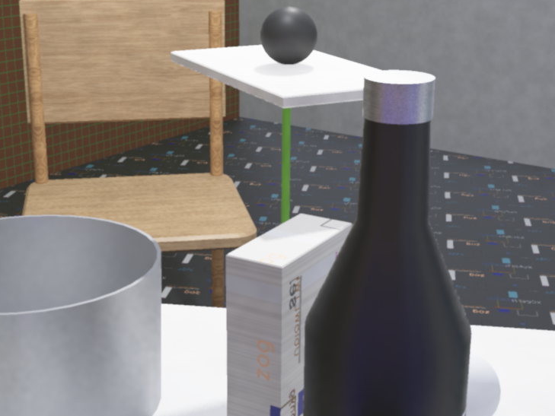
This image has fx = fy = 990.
Depth estimate for the ball @ <288, 35>, please. (Unit: millimetres) Answer in JSON.
Answer:
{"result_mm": 714}
What distance separates the ball @ <288, 35> from the bottle @ <389, 289> (millimetres)? Answer in JSON.
Answer:
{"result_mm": 337}
Let me know the depth of the point at <85, 285>. (Unit: millimetres) Answer in JSON.
Answer:
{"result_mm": 825}
